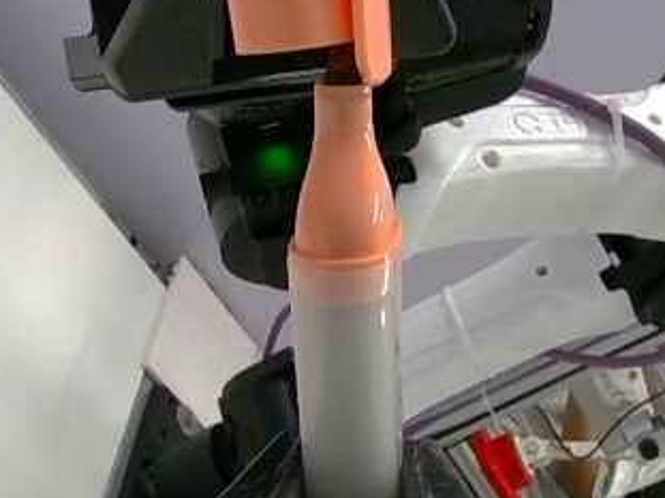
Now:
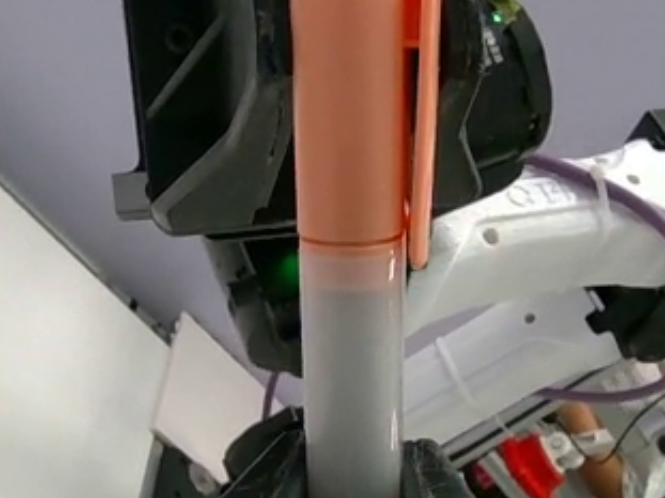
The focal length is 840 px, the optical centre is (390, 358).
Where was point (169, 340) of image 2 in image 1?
[167, 282]
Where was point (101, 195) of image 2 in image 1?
[112, 123]
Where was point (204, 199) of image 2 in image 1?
moved
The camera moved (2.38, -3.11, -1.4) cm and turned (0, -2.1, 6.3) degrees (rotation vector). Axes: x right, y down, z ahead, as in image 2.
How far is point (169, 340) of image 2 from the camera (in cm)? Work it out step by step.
In image 1: (167, 282)
Lens distortion: small
With the camera's turn undone = (167, 282) rotated by (0, 2.1, -6.3) degrees = (193, 306)
Shift in y = 306 - 340 = -34 px
Pixels from centre = 306 - 358 = -52 px
Depth = (focal length · move down - pixels from centre · move ahead) / shift = (840 · (-3.11) - (-52) · (-1.4)) / (-34) = (-2612.4 - 72.8) / (-34) = -2685.2 / (-34) = 79.0 cm
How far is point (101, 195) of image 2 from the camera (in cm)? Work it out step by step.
In image 1: (112, 123)
Lens distortion: small
With the camera's turn undone = (112, 123) rotated by (0, 2.1, -6.3) degrees = (122, 156)
Shift in y = 156 - 195 = -39 px
Pixels from centre = 156 - 358 = -202 px
Depth = (focal length · move down - pixels from centre · move ahead) / shift = (840 · (-3.11) - (-202) · (-1.4)) / (-39) = (-2612.4 - 282.8) / (-39) = -2895.2 / (-39) = 74.2 cm
